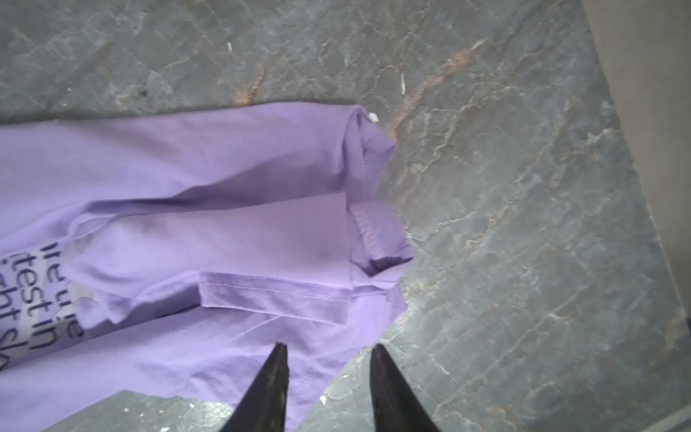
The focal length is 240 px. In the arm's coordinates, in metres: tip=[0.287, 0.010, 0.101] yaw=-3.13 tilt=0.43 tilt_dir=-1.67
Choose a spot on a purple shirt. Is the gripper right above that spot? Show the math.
Purple shirt: pixel (198, 236)
Spot straight below the gripper: (323, 296)
Gap right in the picture ≈ -0.074 m
Gap up in the picture ≈ 0.037 m
Picture right, in the arm's axes = (cos(yaw), sin(yaw)) = (cos(-3.13), sin(-3.13)) = (-1.000, -0.012)
Picture up, in the arm's axes = (-sin(yaw), cos(yaw)) = (0.012, -1.000)
Move = gap right × picture right + gap up × picture up = -0.074 × (-1.000, -0.012) + 0.037 × (0.012, -1.000) = (0.074, -0.036) m
Target = tip + move = (0.287, 0.010) + (0.074, -0.036) = (0.361, -0.026) m
Distance to move = √(0.074² + (-0.036)²) = 0.082 m
Lined up (within 0.02 m)? 0.082 ≥ 0.02, so no
